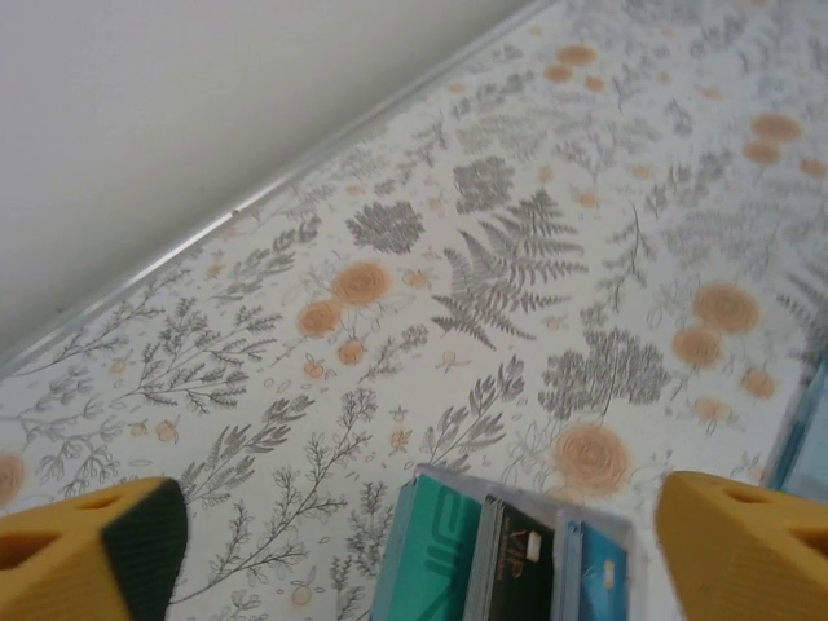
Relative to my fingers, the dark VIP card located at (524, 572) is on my right.
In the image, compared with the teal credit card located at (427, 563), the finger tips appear higher.
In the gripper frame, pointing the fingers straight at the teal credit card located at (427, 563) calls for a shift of 0.5 cm to the right and 11.3 cm down.
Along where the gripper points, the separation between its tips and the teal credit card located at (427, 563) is 7.6 cm.
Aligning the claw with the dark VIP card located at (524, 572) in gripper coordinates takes 4.7 cm to the right and 12.4 cm down.
